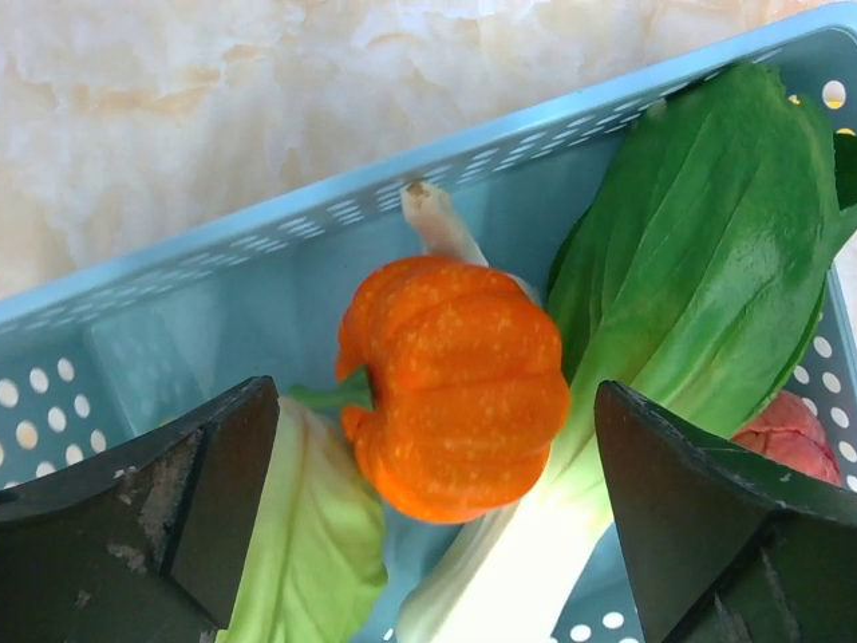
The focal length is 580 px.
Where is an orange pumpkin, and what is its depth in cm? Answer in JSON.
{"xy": [447, 361], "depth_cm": 15.1}
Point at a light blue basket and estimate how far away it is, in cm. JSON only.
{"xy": [56, 371], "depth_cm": 20.7}
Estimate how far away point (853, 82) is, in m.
0.164
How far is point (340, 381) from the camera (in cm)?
19.4
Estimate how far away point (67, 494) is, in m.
0.075
